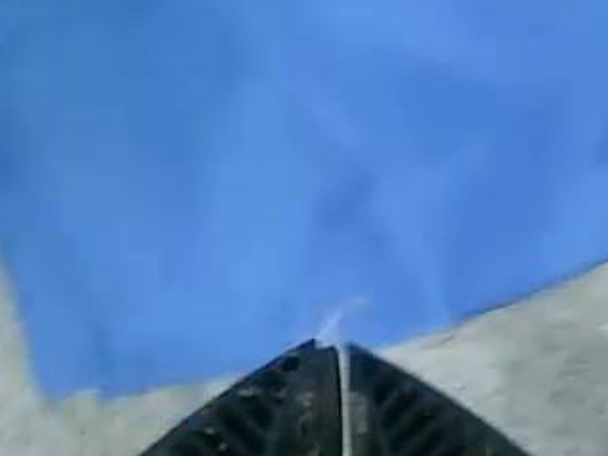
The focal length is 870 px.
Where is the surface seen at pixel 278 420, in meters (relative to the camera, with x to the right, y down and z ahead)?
(-0.003, 0.025, 0.113)

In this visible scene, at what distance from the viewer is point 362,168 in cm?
21.2

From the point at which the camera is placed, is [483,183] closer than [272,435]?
No

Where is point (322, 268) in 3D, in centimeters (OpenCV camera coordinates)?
(0.5, 1.0, 22.3)

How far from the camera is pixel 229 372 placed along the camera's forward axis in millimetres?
236

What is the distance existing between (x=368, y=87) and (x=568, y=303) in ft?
0.256

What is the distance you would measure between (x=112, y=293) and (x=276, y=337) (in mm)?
43

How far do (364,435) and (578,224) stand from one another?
119 mm

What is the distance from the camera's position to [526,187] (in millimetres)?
211

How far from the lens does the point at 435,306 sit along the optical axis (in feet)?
0.741

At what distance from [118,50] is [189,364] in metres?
0.083

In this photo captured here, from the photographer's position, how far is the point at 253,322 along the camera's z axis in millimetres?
230

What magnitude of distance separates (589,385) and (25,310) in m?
0.150

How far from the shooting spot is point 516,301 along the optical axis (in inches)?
8.83

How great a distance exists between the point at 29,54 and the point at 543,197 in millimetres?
124

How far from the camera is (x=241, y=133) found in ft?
0.688

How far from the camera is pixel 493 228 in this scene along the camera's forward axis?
0.216 metres

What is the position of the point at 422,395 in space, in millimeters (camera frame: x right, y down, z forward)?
(16, 23, 118)

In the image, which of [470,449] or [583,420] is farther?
[583,420]

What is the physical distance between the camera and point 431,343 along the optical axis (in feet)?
0.756

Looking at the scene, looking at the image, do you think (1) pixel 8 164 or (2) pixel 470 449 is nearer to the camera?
(2) pixel 470 449
